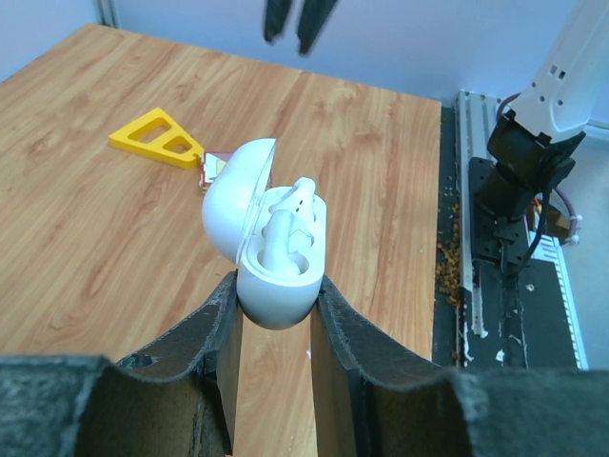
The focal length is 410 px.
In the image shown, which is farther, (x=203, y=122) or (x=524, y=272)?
(x=203, y=122)

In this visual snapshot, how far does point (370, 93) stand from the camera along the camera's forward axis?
75.0 cm

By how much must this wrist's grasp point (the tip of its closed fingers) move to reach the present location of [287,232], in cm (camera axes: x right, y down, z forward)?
(0.5, -1.8, -3.2)

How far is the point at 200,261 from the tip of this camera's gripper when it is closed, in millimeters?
335

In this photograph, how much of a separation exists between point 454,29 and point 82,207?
662mm

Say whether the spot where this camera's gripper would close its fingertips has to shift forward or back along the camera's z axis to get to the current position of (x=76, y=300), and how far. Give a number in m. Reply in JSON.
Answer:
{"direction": "forward", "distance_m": 0.262}

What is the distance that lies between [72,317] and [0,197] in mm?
209

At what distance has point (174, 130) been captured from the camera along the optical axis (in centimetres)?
58.5

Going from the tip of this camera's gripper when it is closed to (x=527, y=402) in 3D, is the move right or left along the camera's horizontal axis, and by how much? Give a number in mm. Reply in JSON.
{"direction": "right", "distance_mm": 27}

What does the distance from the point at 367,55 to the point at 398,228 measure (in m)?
0.410

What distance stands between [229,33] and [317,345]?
84.7 centimetres

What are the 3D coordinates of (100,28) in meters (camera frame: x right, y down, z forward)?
(-0.403, -0.395, 0.787)

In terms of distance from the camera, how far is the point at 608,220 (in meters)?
0.602

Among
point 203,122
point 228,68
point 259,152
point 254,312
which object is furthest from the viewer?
point 228,68

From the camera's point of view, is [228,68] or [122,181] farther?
[228,68]

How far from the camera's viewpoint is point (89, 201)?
1.637 feet

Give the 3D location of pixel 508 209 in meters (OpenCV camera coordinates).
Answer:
(0.266, -0.024, 0.550)

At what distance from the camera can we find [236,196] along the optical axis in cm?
10.7

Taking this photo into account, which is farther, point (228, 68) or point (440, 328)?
point (228, 68)

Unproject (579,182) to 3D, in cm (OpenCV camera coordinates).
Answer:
(42.4, -7.1, 65.3)

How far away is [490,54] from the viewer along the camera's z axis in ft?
2.435

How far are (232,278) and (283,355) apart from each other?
0.152 feet

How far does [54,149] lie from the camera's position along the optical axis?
21.64 inches

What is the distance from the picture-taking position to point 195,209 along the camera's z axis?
514 mm

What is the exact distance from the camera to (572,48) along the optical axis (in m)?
0.403

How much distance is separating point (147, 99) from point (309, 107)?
0.267 m

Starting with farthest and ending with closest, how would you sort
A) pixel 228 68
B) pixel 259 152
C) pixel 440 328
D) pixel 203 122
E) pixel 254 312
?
pixel 228 68 → pixel 203 122 → pixel 440 328 → pixel 259 152 → pixel 254 312
